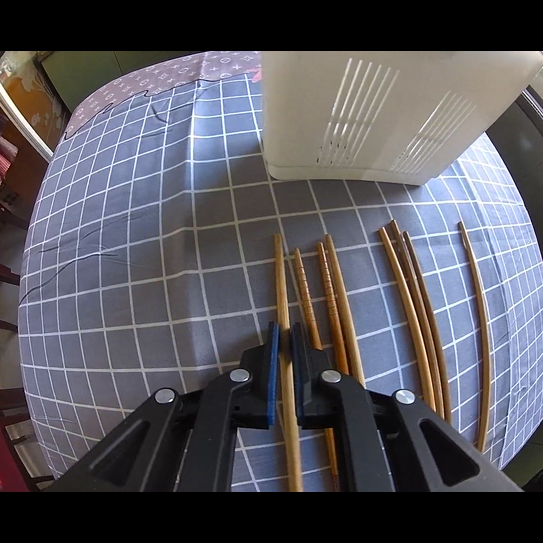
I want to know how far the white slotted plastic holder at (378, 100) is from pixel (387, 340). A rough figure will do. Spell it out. Thirteen centimetres.
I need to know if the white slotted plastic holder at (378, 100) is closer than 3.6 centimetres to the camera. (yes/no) No.
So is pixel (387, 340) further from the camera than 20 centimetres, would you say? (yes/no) No.
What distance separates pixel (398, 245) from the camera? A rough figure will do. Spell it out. Fourteen centimetres.
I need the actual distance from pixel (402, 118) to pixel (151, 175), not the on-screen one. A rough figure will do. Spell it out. Seventeen centimetres.
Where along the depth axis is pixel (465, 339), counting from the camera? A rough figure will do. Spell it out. Thirteen centimetres.
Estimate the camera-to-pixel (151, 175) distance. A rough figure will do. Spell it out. Fifteen centimetres.
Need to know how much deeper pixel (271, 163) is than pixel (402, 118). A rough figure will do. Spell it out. Five centimetres.
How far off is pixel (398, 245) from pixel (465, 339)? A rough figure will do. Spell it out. Nine centimetres.
